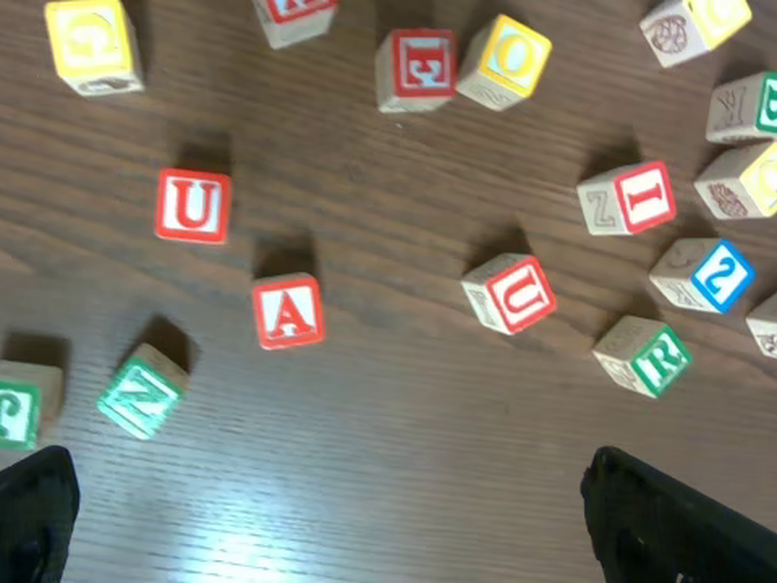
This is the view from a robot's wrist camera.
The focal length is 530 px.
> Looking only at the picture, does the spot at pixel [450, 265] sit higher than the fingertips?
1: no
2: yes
2
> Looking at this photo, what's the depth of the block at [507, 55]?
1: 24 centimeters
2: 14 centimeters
1
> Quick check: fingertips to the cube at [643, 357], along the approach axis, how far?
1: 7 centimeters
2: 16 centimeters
2
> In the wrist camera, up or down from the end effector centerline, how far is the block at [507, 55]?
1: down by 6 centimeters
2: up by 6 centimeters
2
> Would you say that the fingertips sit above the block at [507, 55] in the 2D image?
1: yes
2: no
2
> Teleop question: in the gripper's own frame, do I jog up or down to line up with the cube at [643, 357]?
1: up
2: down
2
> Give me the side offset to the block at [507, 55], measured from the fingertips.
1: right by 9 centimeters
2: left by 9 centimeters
1
